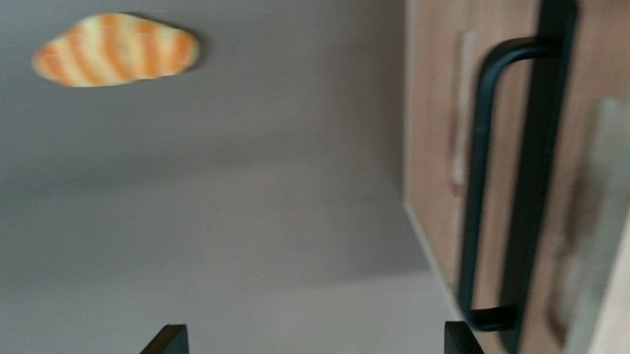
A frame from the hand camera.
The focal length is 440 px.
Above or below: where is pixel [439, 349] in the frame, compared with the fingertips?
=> below
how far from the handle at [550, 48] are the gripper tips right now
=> ~14.5 centimeters
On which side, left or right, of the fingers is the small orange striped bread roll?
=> left
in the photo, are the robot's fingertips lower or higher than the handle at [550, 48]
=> lower
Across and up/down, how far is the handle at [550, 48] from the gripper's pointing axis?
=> right by 9.9 centimeters, up by 9.9 centimeters
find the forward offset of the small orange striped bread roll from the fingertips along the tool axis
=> ~23.9 centimeters
